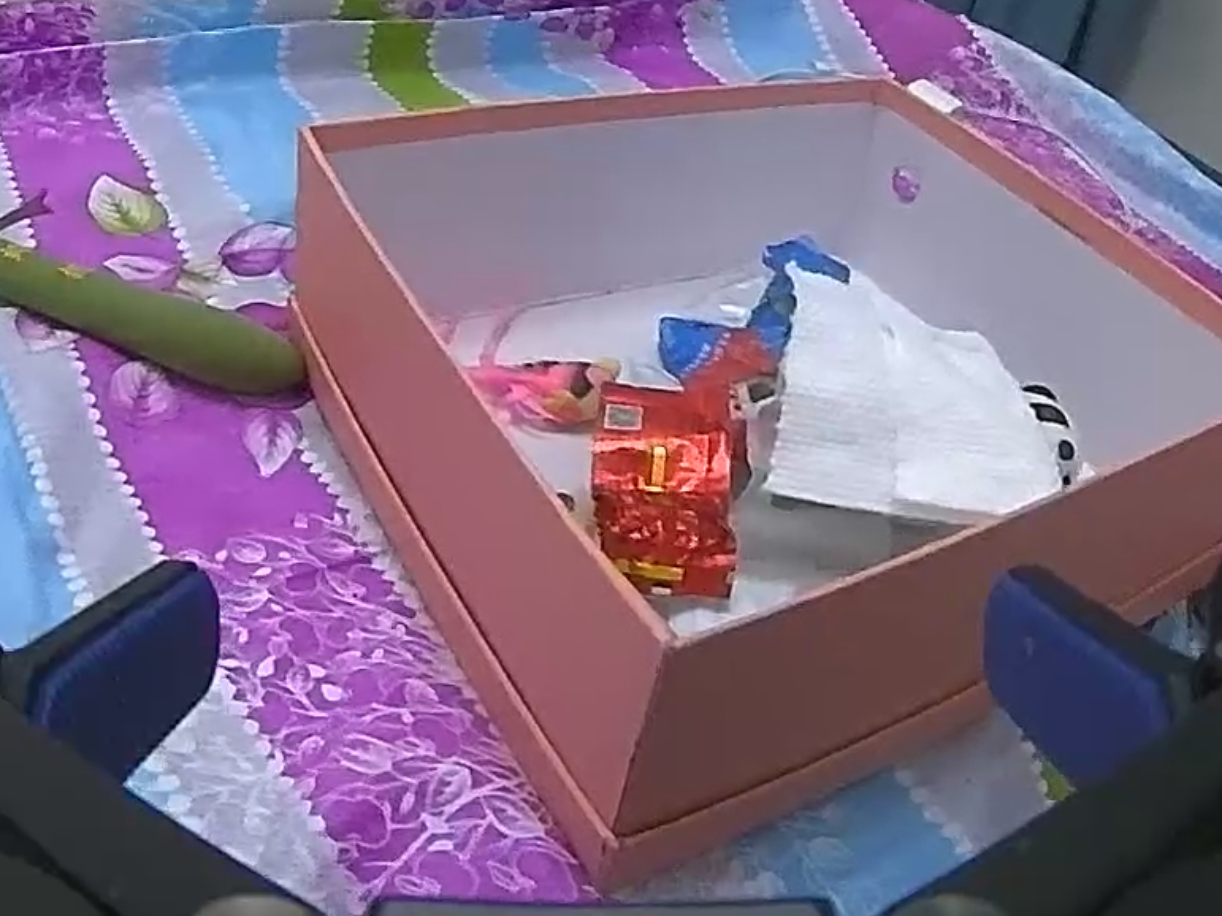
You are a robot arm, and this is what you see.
**Question:** Camera-to-pink box at (655, 739) range, in centimeters? Roughly is fine. Reply in plain English.
**Answer:** Approximately 30cm.

**Question:** width of the red foil packet at (664, 452), in centimeters? Roughly is fine. Reply in plain English.
**Answer:** That'd be about 5cm.

**Question:** Range to the red foil packet at (664, 452), in centimeters? Roughly is fine. Reply in plain English.
**Answer:** The depth is 48cm.

